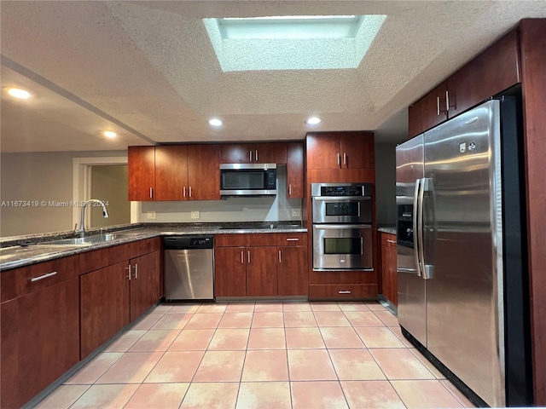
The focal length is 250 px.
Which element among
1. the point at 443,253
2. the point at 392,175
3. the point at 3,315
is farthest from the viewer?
the point at 392,175

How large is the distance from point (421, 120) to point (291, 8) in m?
1.43

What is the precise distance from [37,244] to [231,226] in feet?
6.81

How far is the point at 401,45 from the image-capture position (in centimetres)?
143

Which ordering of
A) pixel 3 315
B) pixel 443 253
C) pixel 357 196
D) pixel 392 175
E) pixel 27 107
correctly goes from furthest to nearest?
pixel 392 175 → pixel 357 196 → pixel 27 107 → pixel 443 253 → pixel 3 315

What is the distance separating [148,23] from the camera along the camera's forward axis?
1.23 m

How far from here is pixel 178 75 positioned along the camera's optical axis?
169 cm

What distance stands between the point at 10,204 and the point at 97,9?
4.54 metres

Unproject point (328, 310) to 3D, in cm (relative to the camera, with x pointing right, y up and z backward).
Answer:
(62, -118, -283)

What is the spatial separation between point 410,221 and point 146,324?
104 inches

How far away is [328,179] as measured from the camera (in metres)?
3.05

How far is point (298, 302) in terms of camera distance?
10.2ft

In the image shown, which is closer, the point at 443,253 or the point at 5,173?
the point at 443,253

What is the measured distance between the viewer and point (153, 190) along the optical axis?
11.2 feet

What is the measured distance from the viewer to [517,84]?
1285 mm

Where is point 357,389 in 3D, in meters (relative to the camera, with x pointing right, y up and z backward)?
(0.52, -1.15, -1.58)

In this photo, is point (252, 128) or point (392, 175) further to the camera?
point (392, 175)

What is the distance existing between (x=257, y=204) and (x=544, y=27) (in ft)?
10.0

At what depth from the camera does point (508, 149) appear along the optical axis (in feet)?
4.24

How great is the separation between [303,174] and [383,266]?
147 cm

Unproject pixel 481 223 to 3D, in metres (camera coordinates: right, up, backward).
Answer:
(1.11, -0.10, -1.36)

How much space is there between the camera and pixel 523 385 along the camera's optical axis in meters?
1.25

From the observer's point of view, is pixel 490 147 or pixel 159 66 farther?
pixel 159 66
